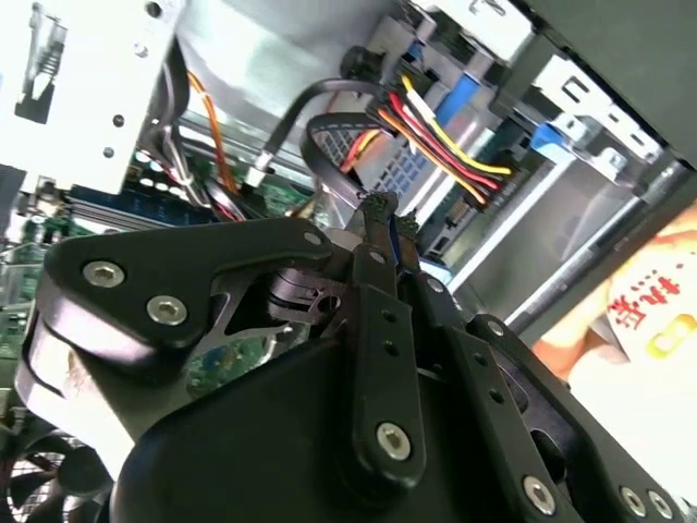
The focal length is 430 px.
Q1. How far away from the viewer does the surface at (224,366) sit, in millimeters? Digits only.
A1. 371

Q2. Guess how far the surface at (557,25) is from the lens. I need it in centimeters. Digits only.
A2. 12.1

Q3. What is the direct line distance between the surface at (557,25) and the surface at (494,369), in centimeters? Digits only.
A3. 9.9

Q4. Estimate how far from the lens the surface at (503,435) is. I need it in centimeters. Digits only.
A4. 7.3

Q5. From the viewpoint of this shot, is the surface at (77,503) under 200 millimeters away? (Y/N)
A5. N

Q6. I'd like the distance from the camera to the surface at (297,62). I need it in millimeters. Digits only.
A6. 274

